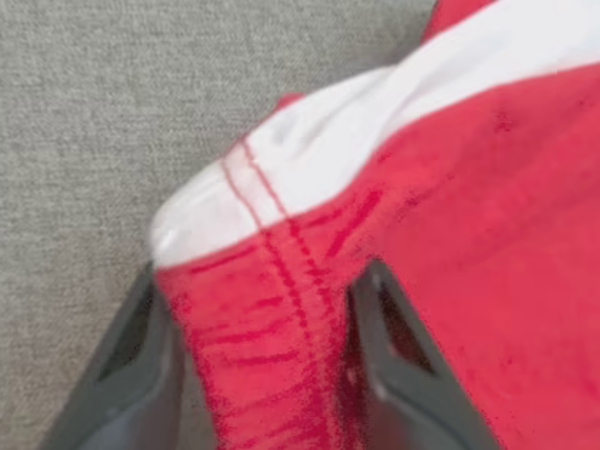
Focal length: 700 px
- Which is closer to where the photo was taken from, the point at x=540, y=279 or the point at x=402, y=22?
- the point at x=540, y=279
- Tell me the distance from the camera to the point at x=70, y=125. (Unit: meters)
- 0.148 m
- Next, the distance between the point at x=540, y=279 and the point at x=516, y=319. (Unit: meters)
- 0.010 m
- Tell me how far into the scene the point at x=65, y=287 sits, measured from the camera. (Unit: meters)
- 0.137 m
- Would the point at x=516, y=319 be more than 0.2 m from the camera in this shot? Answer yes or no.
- no
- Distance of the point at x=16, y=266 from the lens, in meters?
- 0.135 m
